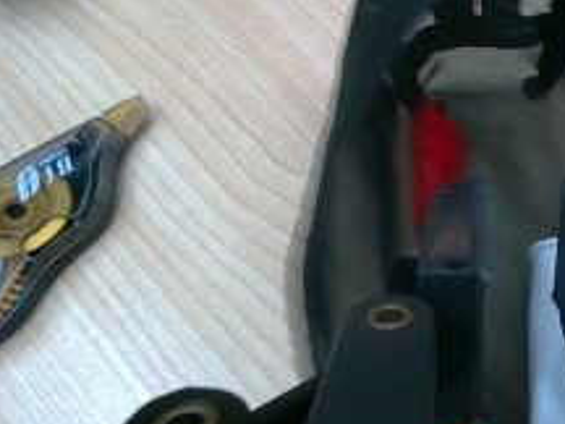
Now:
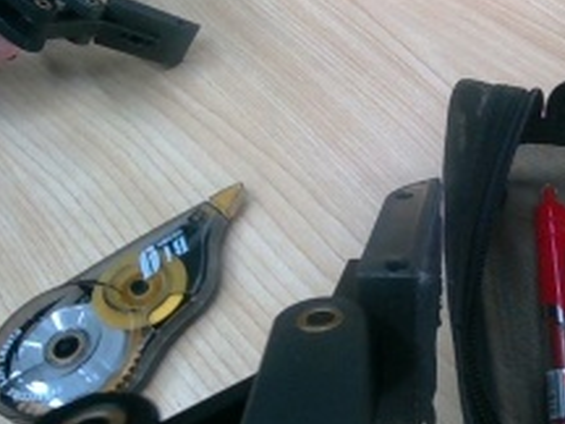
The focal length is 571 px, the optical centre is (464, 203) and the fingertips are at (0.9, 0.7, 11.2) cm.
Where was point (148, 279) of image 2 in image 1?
[26, 202]
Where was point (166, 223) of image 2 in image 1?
[49, 141]
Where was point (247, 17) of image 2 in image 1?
out of view
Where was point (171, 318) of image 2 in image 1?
[50, 244]
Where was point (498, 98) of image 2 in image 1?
out of view
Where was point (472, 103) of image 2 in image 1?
out of view
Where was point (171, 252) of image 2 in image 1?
[53, 172]
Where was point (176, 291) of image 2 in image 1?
[57, 215]
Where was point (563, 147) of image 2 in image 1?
[506, 51]
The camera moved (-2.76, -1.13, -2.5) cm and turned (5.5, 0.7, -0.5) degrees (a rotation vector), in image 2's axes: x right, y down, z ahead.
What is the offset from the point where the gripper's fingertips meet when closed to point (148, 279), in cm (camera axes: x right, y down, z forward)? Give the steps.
Match in image 1: (26, 202)
Lens distortion: small
With the camera's turn undone = (26, 202) rotated by (-5.5, -0.7, 0.5) degrees = (13, 253)
Shift in x = 13 - 148 = -135 px
Pixels from centre = 13 - 464 = -451 px
Depth = (focal length * move right - pixels from centre * move ahead) / shift = (571 * (-2.76) - (-451) * (-2.5)) / (-135) = (-1575.96 - 1127.5) / (-135) = -2703.46 / (-135) = 20.0 cm
Right of the camera = (x - centre x) * depth / focal length = (148 - 464) * 20.0 / 571 = -11.1 cm
Down from the camera = (y - centre y) * depth / focal length = (279 - 203) * 20.0 / 571 = 2.7 cm
Offset = (right, down, depth) - fingertips = (-11.1, 2.7, 20.0) - (0.9, 0.7, 11.2) = (-12.0, 2.0, 8.8) cm
Between the fingers? no
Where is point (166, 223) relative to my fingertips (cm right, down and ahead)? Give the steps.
Match in image 1: (49, 141)
Lens distortion: small
With the camera's turn undone = (49, 141) rotated by (-5.5, -0.7, 0.5) degrees = (41, 192)
Shift in x = 41 - 166 = -125 px
Pixels from centre = 41 - 464 = -423 px
Depth = (focal length * move right - pixels from centre * move ahead) / shift = (571 * (-2.76) - (-423) * (-2.5)) / (-125) = (-1575.96 - 1057.5) / (-125) = -2633.46 / (-125) = 21.1 cm
Right of the camera = (x - centre x) * depth / focal length = (166 - 464) * 21.1 / 571 = -11.0 cm
Down from the camera = (y - centre y) * depth / focal length = (223 - 203) * 21.1 / 571 = 0.7 cm
Offset = (right, down, depth) - fingertips = (-11.0, 0.7, 21.1) - (0.9, 0.7, 11.2) = (-11.9, 0.0, 9.9) cm
Between the fingers? no
